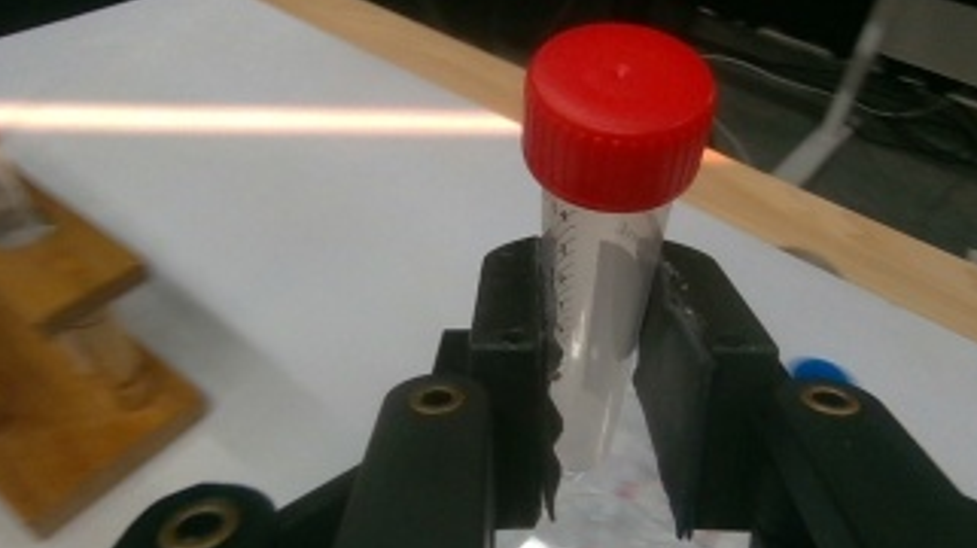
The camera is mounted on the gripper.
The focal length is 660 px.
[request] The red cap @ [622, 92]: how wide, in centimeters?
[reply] Around 1.6 cm across.
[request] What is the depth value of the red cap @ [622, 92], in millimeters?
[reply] It's roughly 58 mm from the lens.
